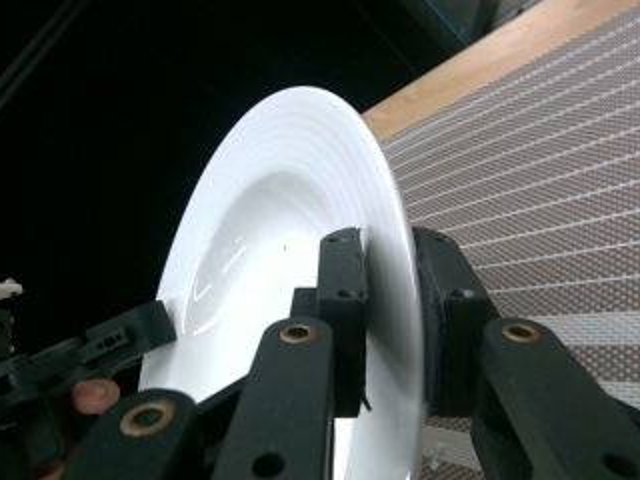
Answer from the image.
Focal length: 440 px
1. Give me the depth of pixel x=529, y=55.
Estimated at 23.7 centimeters.
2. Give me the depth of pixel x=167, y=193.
Estimated at 122.0 centimeters.
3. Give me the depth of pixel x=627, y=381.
Estimated at 12.4 centimeters.
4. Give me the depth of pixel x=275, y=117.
Estimated at 17.9 centimeters.
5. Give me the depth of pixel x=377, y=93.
Estimated at 137.2 centimeters.
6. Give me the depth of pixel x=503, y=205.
Estimated at 19.9 centimeters.
